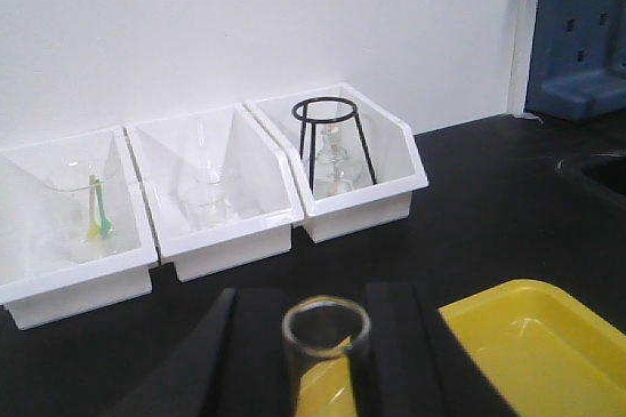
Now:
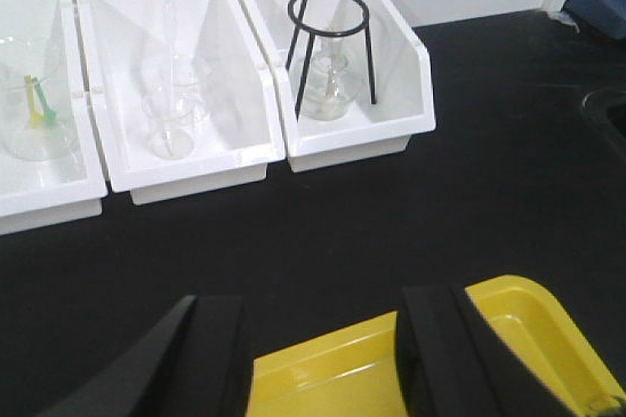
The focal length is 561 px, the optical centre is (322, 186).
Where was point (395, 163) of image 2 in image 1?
[403, 228]
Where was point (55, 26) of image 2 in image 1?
[110, 154]
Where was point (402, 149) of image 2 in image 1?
[406, 214]
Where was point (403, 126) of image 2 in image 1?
[401, 184]
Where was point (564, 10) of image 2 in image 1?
[526, 111]
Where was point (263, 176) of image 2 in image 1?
[288, 247]
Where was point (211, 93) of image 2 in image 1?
[238, 198]
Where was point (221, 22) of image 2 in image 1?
[241, 139]
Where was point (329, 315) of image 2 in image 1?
hidden
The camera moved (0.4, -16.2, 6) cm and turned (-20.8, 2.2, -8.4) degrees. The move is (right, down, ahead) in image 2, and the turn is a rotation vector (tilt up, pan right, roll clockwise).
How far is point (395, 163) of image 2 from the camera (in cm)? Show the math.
Same point in image 1: (403, 228)
Lens distortion: small
Corrected for the turn = (403, 228) rotated by (20.8, -2.2, 8.4) degrees = (392, 31)
Parallax in y = 31 - 163 = -132 px
Pixels from centre = 31 - 186 = -155 px
Depth = (focal length · move down - pixels from centre · move ahead) / parallax = (561 · (-16.2) - (-155) · 6) / (-132) = (-9088.2 - (-930)) / (-132) = -8158.2 / (-132) = 61.8 cm
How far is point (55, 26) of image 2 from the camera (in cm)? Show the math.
Same point in image 1: (110, 154)
Lens distortion: small
Corrected for the turn = (110, 154) rotated by (20.8, -2.2, 8.4) degrees = (85, -104)
Parallax in y = -104 - 26 = -130 px
Pixels from centre = -104 - 186 = -290 px
Depth = (focal length · move down - pixels from centre · move ahead) / parallax = (561 · (-16.2) - (-290) · 6) / (-130) = (-9088.2 - (-1740)) / (-130) = -7348.2 / (-130) = 56.5 cm
